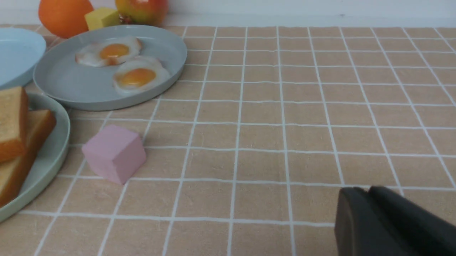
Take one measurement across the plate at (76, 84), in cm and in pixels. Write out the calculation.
True span: about 18.1 cm
Edges: (37, 85), (186, 51)
Span in the image = sqrt((186 - 37)^2 + (85 - 51)^2) = 153 px
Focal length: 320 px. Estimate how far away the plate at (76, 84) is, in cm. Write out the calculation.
Depth = focal length * true span / span in the image = 320 * 18.1 / 153 = 37.9 cm
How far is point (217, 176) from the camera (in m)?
0.291
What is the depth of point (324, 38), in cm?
47.7
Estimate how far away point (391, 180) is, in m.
0.281
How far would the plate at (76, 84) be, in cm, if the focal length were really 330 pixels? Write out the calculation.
Depth = focal length * true span / span in the image = 330 * 18.1 / 153 = 39.0 cm
